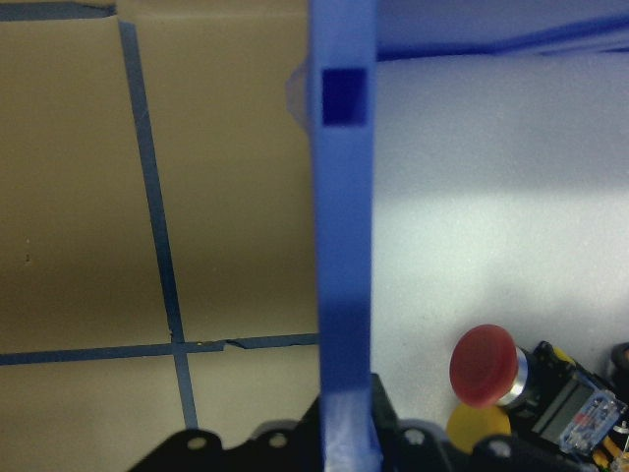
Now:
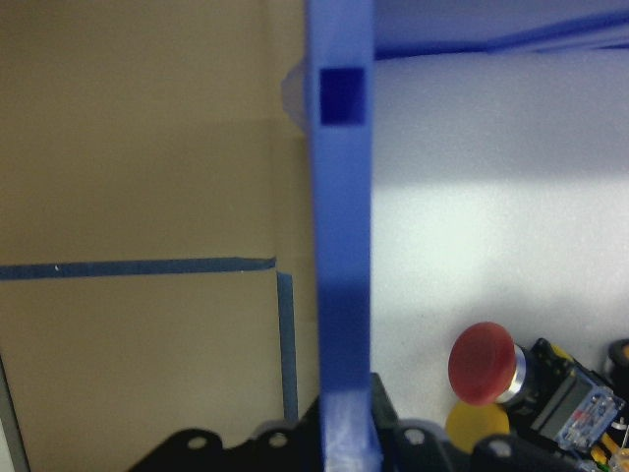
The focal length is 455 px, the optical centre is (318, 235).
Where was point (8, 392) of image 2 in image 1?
out of view
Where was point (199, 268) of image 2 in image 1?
[37, 16]
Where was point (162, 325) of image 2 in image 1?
[7, 85]
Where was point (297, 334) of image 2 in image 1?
[150, 97]
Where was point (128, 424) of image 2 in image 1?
out of view
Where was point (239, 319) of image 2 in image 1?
[86, 77]
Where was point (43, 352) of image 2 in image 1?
out of view
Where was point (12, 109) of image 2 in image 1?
out of view
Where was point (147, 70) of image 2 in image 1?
out of view
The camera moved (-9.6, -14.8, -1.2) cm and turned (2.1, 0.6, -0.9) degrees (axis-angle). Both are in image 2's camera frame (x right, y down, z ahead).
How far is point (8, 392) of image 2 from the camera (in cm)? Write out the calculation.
Match in image 1: out of view, so can't triangulate
Depth ≈ 30.7 cm
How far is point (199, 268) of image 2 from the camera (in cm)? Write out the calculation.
Match in image 1: (37, 16)
Lens distortion: small
With the camera's turn undone = (37, 16) rotated by (-2.1, -0.6, 0.9) degrees = (39, 31)
Shift in y = 31 − 268 = -237 px
Pixels from centre = 31 − 235 = -204 px
Depth = (focal length × move down − pixels from centre × move ahead) ÷ shift = (455 × (-14.8) − (-204) × (-1.2)) ÷ (-237) = (-6734 − 244.8) ÷ (-237) = -6978.8 ÷ (-237) = 29.4 cm
